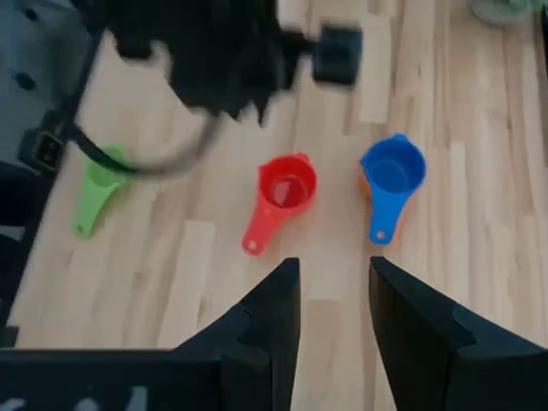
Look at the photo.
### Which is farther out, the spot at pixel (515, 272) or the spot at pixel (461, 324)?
the spot at pixel (515, 272)

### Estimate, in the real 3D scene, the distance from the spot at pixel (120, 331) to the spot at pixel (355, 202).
about 0.35 m

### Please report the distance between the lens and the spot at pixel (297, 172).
about 0.51 m

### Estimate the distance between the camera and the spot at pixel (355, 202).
about 0.51 m

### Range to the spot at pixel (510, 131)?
about 0.53 m

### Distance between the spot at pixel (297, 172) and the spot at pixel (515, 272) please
about 0.32 m

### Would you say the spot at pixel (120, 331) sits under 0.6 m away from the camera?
yep

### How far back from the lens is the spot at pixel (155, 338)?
about 0.47 m

